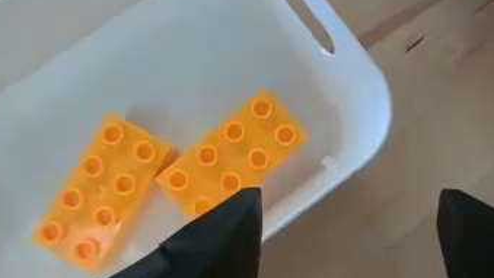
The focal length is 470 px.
### I'm trying to figure out if the yellow-orange block at column 86, row 226 or the white tray is closer to the camera. Which?
yellow-orange block

### gripper aperture needed for the yellow-orange block at column 86, row 226 (mm)?
33

### If you measured the yellow-orange block at column 86, row 226 with a tape, what would you get along its longest side (mm)?
63

